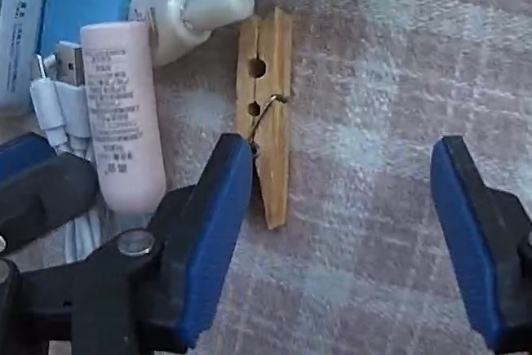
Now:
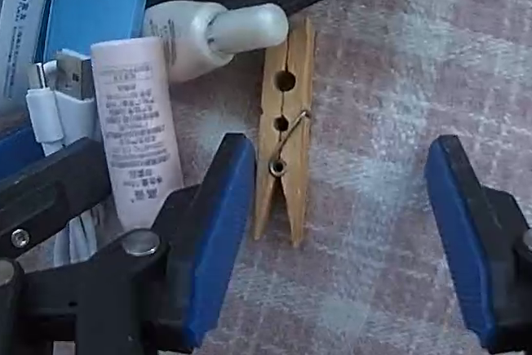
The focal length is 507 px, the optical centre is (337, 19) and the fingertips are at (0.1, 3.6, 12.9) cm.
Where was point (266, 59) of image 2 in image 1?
[239, 48]
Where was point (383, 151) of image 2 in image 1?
[358, 119]
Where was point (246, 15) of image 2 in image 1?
out of view
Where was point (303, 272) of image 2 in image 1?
[287, 242]
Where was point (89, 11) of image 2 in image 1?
[80, 6]
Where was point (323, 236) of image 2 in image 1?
[304, 205]
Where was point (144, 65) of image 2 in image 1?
[120, 48]
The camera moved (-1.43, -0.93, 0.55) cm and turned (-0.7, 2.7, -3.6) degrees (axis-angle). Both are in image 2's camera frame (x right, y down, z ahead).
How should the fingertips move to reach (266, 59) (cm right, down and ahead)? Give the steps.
Match in image 1: (239, 48)
Lens distortion: small
Corrected for the turn = (239, 48) rotated by (0.7, -2.7, 3.6) degrees = (213, 35)
Disparity in x = 213 - 266 = -53 px
Pixels from centre = 213 - 337 = -124 px
Depth = (focal length * move right - pixels from centre * move ahead) / disparity = (507 * (-1.43) - (-124) * 0.55) / (-53) = (-725.01 - (-68.2)) / (-53) = -656.81 / (-53) = 12.4 cm
Right of the camera = (x - centre x) * depth / focal length = (266 - 337) * 12.4 / 507 = -1.7 cm
Down from the camera = (y - centre y) * depth / focal length = (59 - 19) * 12.4 / 507 = 1.0 cm
Offset = (right, down, depth) - fingertips = (-1.7, 1.0, 12.4) - (0.1, 3.6, 12.9) = (-1.8, -2.6, -0.5) cm
Is that point where the fingertips would close? no
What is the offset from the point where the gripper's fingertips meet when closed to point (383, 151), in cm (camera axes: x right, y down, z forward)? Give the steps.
Match in image 1: (358, 119)
Lens distortion: small
Corrected for the turn = (358, 119) rotated by (0.7, -2.7, 3.6) degrees = (328, 113)
Disparity in x = 328 - 383 = -55 px
Pixels from centre = 328 - 337 = -9 px
Depth = (focal length * move right - pixels from centre * move ahead) / disparity = (507 * (-1.43) - (-9) * 0.55) / (-55) = (-725.01 - (-4.95)) / (-55) = -720.06 / (-55) = 13.1 cm
Right of the camera = (x - centre x) * depth / focal length = (383 - 337) * 13.1 / 507 = 1.2 cm
Down from the camera = (y - centre y) * depth / focal length = (151 - 19) * 13.1 / 507 = 3.4 cm
Offset = (right, down, depth) - fingertips = (1.2, 3.4, 13.1) - (0.1, 3.6, 12.9) = (1.1, -0.2, 0.2) cm
Is that point where the fingertips would close? yes
